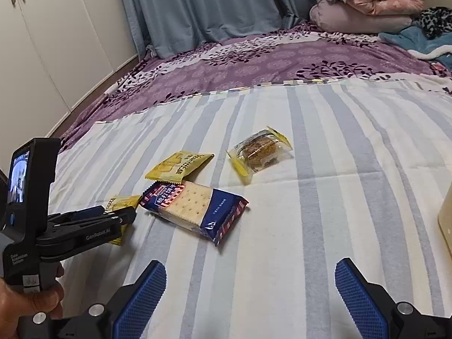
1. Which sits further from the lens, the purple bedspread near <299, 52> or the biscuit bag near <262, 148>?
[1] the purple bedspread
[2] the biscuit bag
[1] the purple bedspread
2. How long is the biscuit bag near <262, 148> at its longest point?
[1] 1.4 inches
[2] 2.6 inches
[2] 2.6 inches
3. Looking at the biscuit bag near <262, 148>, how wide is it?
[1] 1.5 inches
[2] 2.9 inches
[1] 1.5 inches
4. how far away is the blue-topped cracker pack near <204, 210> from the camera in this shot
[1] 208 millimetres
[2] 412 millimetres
[1] 208 millimetres
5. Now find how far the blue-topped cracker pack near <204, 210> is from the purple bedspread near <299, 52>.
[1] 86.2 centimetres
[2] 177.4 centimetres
[1] 86.2 centimetres
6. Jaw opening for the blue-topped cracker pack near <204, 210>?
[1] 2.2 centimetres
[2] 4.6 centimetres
[2] 4.6 centimetres
